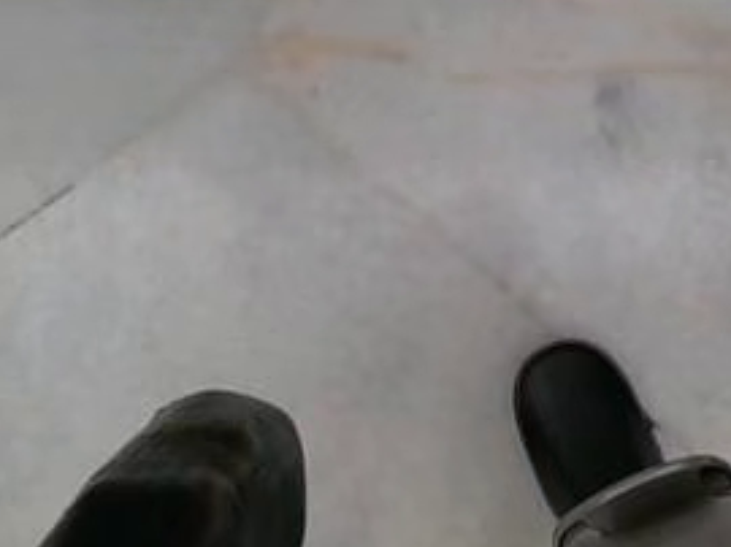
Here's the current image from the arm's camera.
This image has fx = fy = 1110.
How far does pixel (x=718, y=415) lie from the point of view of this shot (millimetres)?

around 627 millimetres

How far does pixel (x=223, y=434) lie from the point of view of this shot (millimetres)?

around 85 millimetres

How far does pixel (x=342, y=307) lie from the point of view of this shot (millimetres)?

around 645 millimetres

